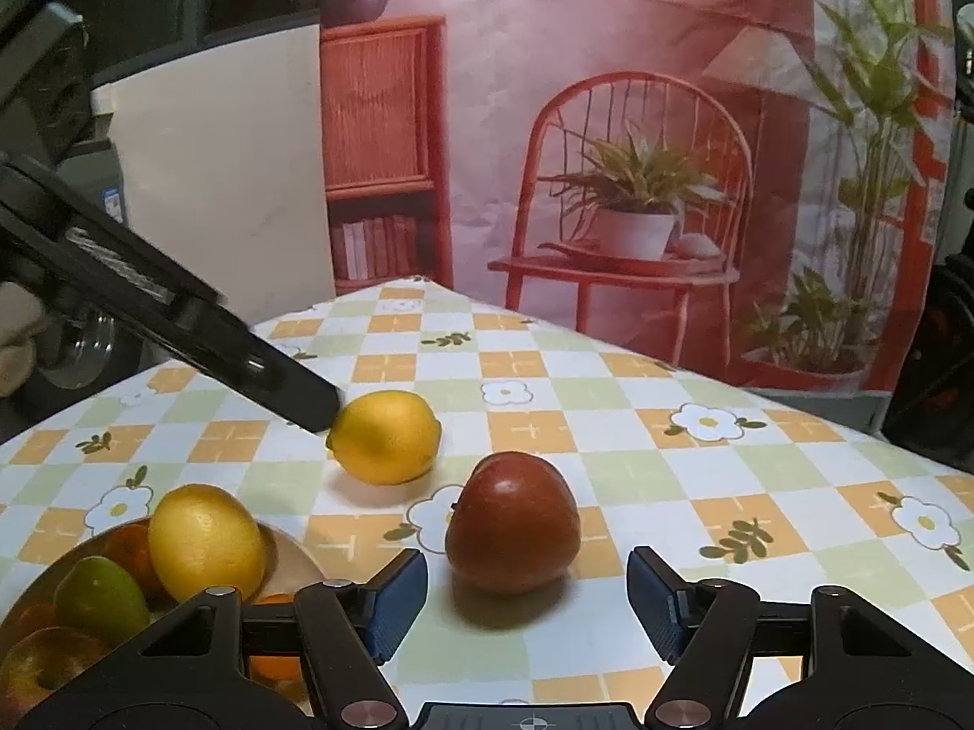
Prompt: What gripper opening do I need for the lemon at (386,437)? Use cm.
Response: 6 centimetres

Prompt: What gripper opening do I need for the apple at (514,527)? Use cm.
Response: 6 centimetres

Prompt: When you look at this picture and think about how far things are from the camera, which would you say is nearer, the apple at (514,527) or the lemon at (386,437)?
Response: The apple

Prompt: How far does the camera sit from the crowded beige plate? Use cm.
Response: 22 centimetres

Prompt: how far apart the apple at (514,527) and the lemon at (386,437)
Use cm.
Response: 10 centimetres

